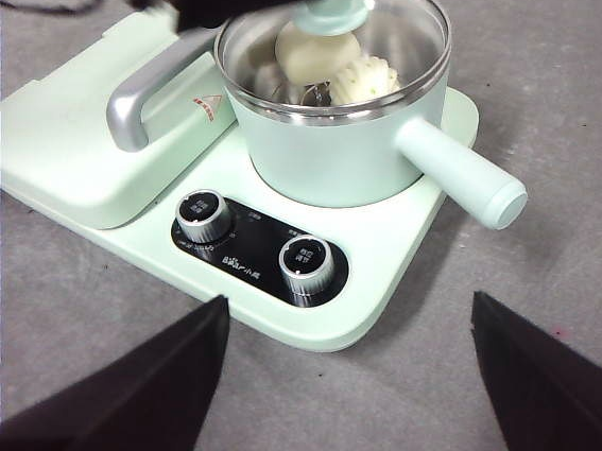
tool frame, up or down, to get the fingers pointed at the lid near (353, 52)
Up
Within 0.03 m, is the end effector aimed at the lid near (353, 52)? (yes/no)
No
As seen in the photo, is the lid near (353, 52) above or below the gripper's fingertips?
Above
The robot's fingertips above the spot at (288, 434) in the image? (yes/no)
Yes
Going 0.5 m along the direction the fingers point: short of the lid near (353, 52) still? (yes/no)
No
